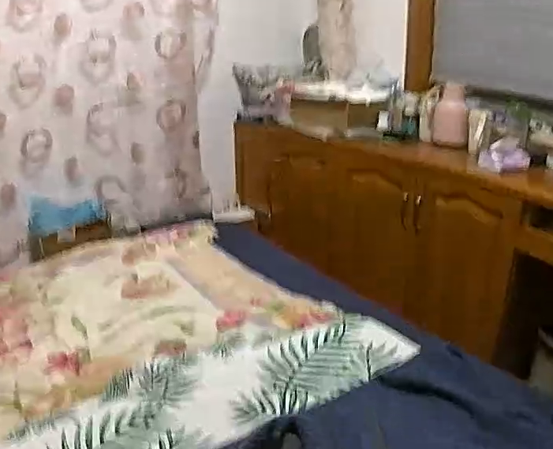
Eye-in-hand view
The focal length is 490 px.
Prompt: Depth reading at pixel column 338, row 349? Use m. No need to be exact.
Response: 0.5 m

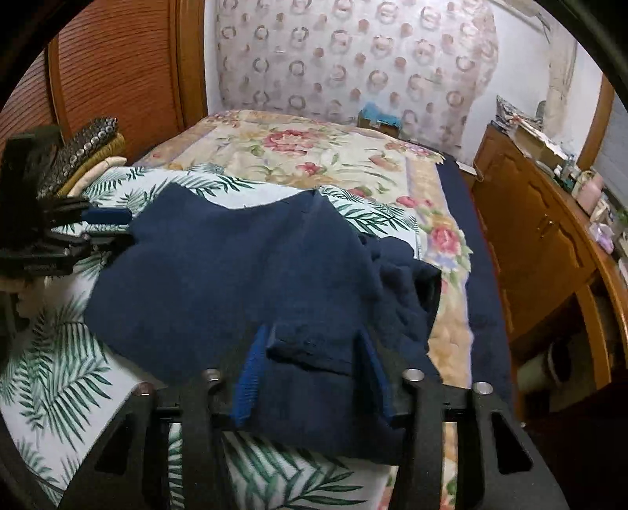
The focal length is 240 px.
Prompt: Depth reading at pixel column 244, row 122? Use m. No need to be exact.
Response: 1.2 m

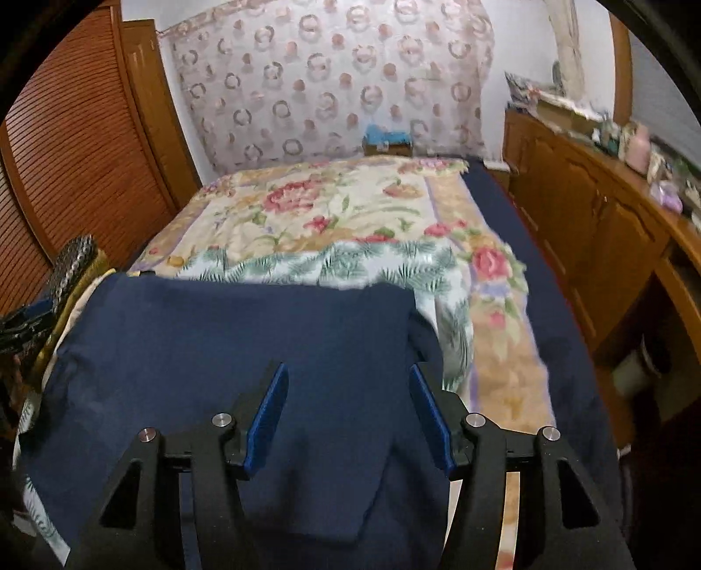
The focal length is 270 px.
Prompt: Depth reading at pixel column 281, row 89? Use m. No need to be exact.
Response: 1.5 m

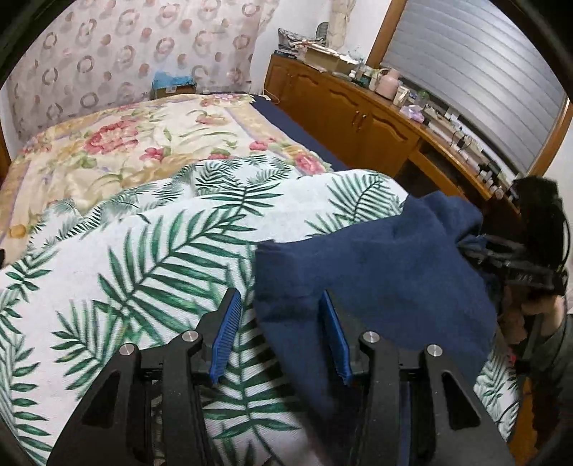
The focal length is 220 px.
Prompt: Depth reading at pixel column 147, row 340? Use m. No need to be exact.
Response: 0.1 m

